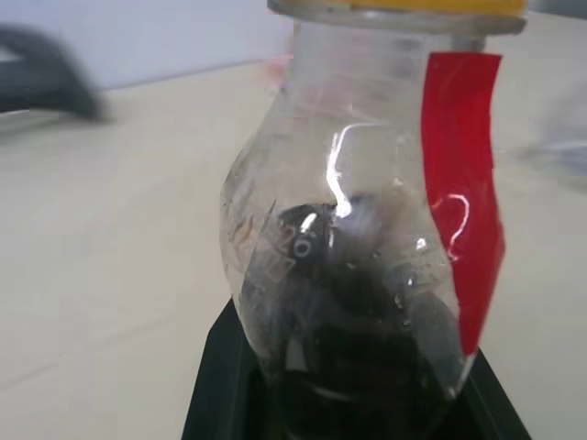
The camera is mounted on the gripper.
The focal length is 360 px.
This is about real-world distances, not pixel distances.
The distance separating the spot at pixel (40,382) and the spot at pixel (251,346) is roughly 5.8 inches.
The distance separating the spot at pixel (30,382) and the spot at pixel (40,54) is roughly 11.1 inches.
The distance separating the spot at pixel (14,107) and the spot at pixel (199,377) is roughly 16.2 inches.
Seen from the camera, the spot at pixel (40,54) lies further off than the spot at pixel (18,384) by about 6.0 inches.
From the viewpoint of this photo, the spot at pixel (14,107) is 13.8 inches away.
